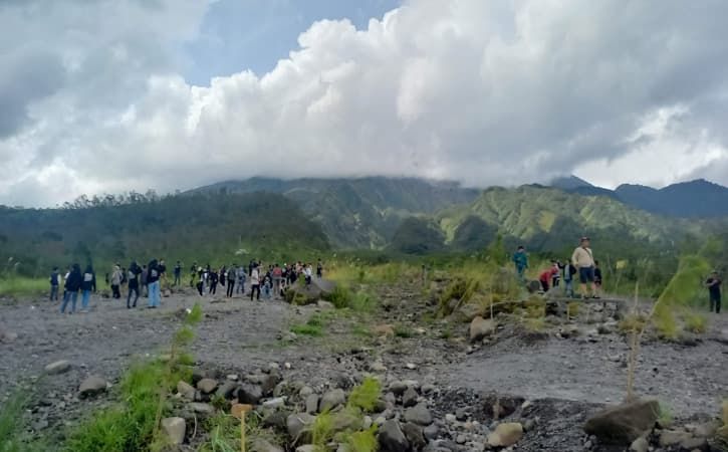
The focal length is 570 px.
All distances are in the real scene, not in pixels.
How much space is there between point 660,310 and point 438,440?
2991 mm

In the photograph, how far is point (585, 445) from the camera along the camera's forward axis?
19.4 feet

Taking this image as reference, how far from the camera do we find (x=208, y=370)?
27.9 feet

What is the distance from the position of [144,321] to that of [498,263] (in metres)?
9.86

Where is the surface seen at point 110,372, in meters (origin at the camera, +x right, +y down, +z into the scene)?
(-3.79, 2.19, 8.52)

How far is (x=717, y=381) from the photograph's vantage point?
870cm

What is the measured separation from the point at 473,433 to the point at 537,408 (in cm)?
91

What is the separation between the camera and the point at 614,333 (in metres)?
11.7

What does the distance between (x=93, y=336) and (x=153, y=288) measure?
785 centimetres

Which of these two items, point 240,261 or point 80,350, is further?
point 240,261

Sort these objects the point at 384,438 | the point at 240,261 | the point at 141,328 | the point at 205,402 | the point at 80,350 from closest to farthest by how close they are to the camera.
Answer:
1. the point at 384,438
2. the point at 205,402
3. the point at 80,350
4. the point at 141,328
5. the point at 240,261

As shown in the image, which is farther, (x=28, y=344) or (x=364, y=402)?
(x=28, y=344)

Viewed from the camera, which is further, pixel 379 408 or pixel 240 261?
pixel 240 261

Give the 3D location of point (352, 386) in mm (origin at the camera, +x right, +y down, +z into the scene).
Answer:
(-171, 2482, 8812)

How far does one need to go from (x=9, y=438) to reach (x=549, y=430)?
5685 mm

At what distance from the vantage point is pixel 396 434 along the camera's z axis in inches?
250

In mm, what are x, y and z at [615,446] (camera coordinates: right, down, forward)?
(2485, 2182, 5629)

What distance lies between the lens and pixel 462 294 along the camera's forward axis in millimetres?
18500

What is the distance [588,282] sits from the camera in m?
15.6

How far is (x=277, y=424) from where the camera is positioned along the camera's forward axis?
267 inches

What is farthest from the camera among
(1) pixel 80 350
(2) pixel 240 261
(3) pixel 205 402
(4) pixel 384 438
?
(2) pixel 240 261

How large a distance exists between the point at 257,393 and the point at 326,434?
73.2 inches

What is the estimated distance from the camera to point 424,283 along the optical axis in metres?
28.9
